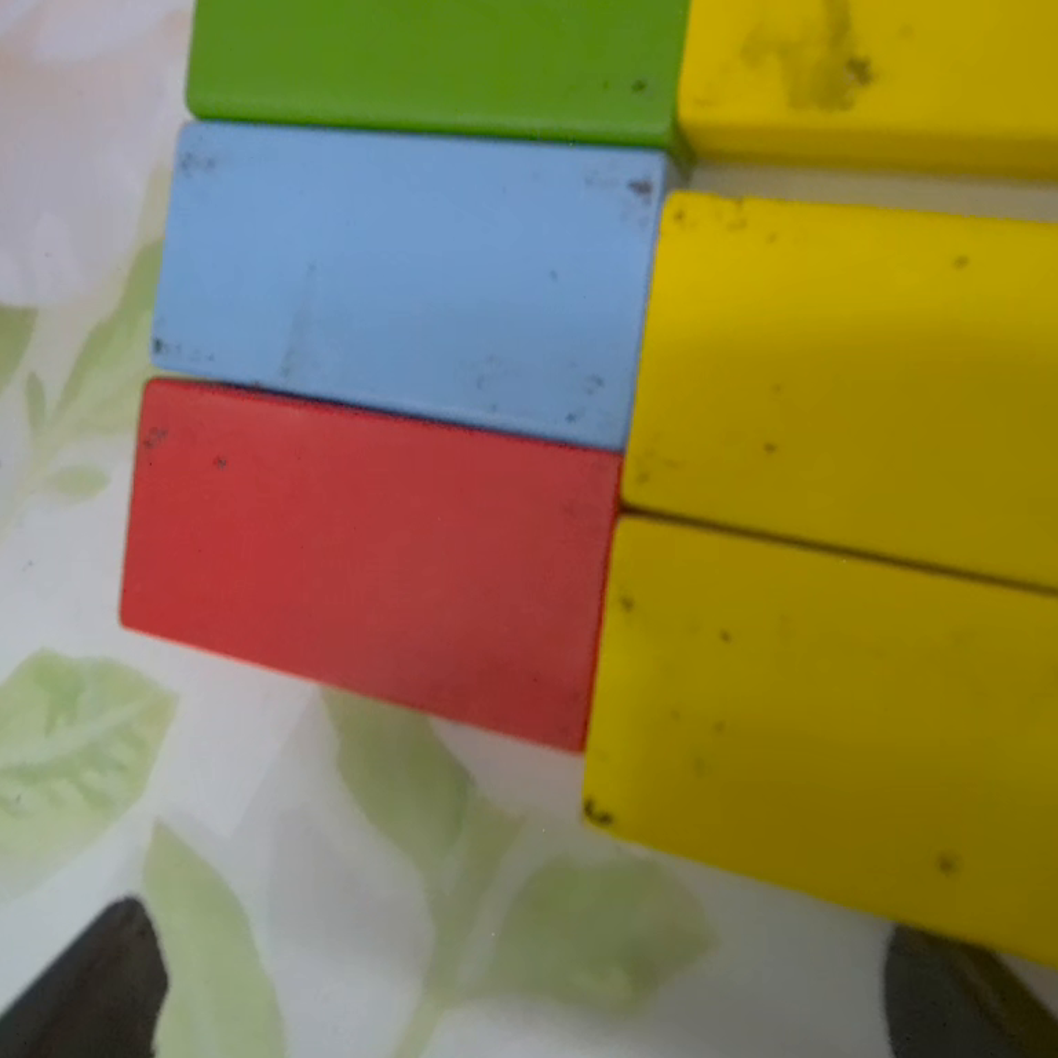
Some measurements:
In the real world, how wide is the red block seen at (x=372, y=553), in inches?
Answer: about 1.2 in
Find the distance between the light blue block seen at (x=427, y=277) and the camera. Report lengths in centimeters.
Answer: about 10.3 cm
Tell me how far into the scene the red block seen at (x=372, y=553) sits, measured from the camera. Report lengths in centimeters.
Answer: about 10.5 cm
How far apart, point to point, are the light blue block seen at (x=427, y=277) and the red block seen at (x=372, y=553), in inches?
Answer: about 1.2 in
